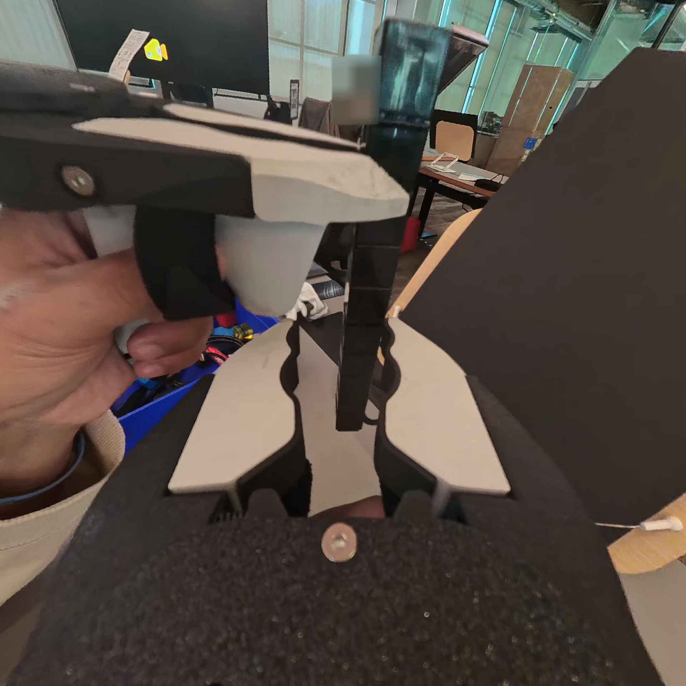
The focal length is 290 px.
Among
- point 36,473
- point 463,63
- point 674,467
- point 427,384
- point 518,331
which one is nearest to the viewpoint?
point 427,384

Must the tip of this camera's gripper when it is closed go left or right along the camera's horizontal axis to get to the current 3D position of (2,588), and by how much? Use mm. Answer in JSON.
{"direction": "left", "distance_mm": 185}

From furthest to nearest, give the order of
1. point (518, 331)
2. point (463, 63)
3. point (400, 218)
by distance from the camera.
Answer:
1. point (463, 63)
2. point (518, 331)
3. point (400, 218)

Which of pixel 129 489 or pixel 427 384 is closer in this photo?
pixel 129 489

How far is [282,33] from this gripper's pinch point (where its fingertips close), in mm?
6059

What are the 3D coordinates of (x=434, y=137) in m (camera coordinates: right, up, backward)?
(0.755, 1.701, -2.381)

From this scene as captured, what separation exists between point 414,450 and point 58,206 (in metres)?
0.100

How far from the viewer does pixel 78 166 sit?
0.062 meters

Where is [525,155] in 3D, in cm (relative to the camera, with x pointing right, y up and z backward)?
(285.2, 293.6, -450.0)

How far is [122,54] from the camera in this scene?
5.191ft

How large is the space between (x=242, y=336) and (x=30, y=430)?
40.0cm

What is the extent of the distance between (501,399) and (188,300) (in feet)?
0.999

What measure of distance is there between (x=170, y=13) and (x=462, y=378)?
3972 mm

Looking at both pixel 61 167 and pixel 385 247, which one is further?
pixel 385 247

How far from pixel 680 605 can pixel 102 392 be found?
0.611 metres

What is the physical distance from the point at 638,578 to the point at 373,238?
0.531m

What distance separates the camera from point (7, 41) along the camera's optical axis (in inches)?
115.69

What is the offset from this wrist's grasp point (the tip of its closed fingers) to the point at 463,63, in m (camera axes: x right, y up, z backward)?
(0.324, 0.743, -0.631)

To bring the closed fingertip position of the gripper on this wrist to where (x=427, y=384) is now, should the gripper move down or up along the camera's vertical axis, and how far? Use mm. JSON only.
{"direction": "down", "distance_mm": 23}

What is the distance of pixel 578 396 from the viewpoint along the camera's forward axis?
0.857 feet

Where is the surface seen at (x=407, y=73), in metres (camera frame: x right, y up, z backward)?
(0.019, 0.078, -0.083)

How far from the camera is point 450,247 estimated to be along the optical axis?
361 mm

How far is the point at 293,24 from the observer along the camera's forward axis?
13.673 feet

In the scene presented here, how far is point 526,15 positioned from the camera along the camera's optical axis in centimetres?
485.9

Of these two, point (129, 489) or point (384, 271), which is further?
point (384, 271)

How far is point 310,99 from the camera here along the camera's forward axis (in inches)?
94.15

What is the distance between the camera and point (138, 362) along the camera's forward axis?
0.134 metres
